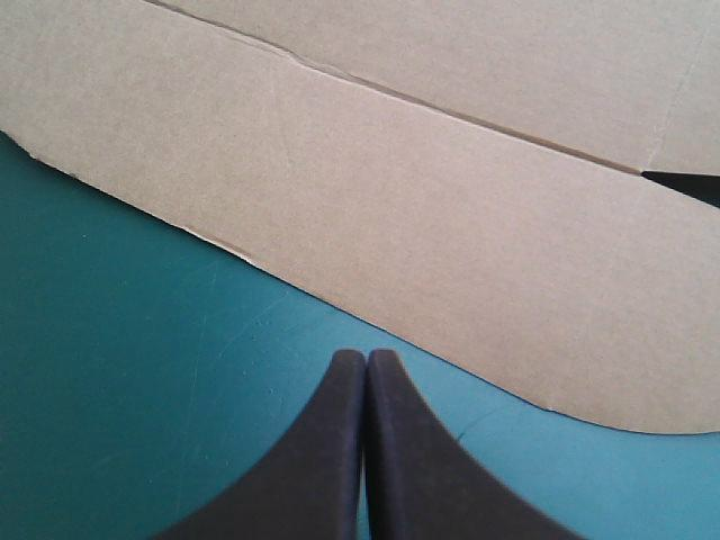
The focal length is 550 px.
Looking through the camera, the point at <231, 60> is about 29.9 cm away.
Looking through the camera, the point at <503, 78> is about 27.5 cm away.
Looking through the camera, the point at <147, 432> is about 23.6 cm away.
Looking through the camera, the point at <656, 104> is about 26.0 cm away.
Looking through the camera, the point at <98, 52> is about 31.3 cm away.
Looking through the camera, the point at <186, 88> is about 29.7 cm away.
